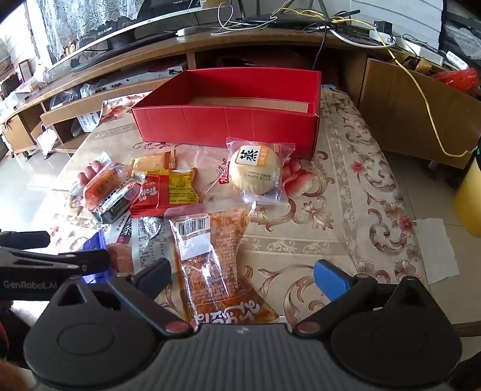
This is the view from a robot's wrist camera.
the red box at 207,106 distance to camera - 26.6 centimeters.
the round bun at 254,173 distance to camera - 22.4 centimeters.
true width of the round bun at 254,173 - 5.3 centimeters.
